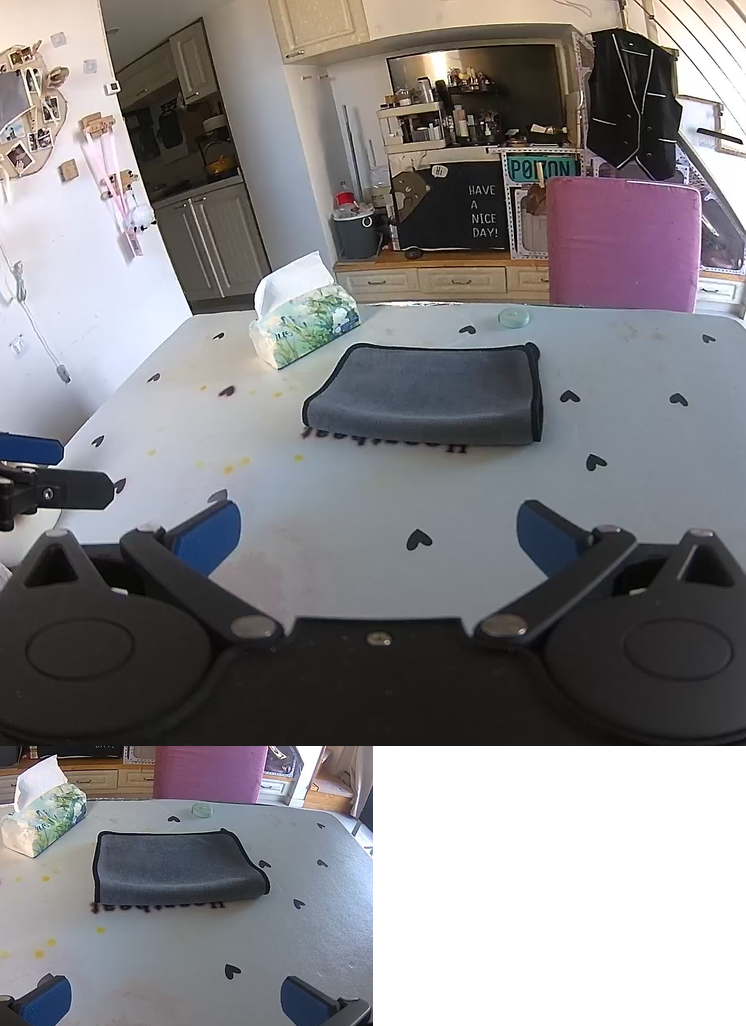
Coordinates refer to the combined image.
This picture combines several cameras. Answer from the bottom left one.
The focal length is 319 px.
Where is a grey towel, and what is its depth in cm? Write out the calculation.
Position in the image: (176, 866)
Edge pixels: (92, 872), (262, 868)
Size in the image = sqrt((262 - 92)^2 + (872 - 868)^2) = 170 px
Actual size: about 30.0 cm
Depth = focal length * actual size / size in the image = 319 * 30.0 / 170 = 56.3 cm
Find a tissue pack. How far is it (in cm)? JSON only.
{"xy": [45, 820], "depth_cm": 52.9}
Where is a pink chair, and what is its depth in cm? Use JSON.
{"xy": [211, 753], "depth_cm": 184.8}
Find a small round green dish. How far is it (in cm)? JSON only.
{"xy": [202, 810], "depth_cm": 71.9}
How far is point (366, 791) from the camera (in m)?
2.48
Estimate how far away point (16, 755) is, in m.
1.88
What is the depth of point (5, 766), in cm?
188.7
